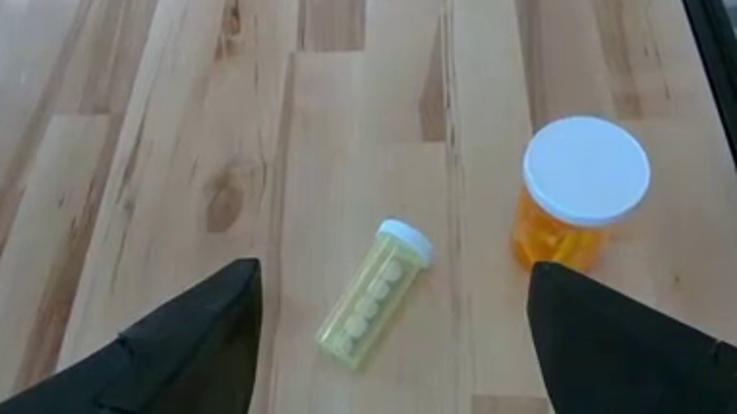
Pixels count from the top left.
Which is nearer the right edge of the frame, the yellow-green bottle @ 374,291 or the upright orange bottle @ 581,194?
The upright orange bottle.
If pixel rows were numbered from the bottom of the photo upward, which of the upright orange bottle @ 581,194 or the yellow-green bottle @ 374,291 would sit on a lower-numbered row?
The yellow-green bottle.
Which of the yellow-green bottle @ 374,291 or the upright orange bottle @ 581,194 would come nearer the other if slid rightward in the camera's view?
The yellow-green bottle.
